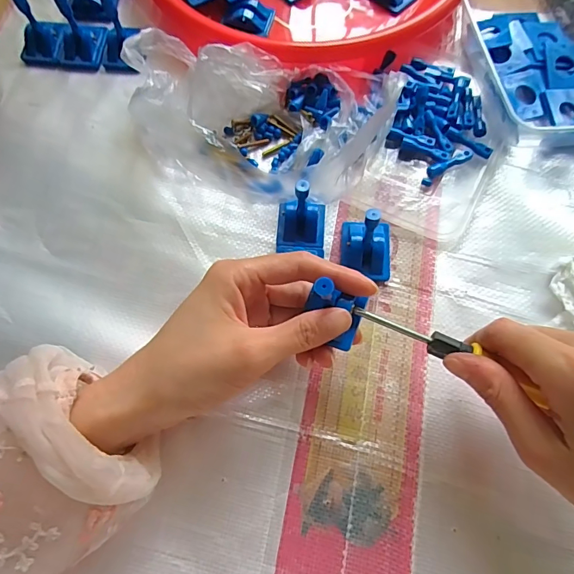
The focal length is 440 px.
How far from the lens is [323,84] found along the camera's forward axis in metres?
0.350

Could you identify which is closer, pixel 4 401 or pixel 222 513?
pixel 4 401

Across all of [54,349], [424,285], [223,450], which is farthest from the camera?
[424,285]

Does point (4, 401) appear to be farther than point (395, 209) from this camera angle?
No

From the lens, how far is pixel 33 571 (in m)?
0.197

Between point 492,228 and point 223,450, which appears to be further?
point 492,228

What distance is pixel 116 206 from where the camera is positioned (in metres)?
0.325

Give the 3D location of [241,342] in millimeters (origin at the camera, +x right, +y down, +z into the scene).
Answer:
(-23, 28, 219)

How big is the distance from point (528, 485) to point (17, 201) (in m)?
0.400

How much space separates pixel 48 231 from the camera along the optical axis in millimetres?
322

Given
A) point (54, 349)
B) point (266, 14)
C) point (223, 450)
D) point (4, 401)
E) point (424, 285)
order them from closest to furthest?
point (4, 401) < point (54, 349) < point (223, 450) < point (424, 285) < point (266, 14)

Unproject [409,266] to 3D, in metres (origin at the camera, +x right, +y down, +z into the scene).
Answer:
(0.087, -0.015, 0.311)

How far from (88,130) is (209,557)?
1.047 ft

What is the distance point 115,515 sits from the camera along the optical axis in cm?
21.4

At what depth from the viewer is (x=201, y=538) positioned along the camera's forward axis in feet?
0.823

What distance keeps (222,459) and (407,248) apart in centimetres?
19.0

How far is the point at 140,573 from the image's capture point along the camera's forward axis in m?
0.244

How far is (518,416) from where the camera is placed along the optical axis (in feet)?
0.678

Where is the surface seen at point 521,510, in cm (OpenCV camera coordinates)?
(13.8, 13.1, 25.6)

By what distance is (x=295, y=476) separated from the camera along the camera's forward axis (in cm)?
26.2

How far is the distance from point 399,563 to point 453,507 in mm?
45

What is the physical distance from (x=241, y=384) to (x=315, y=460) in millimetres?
81

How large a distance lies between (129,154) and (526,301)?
0.312 m
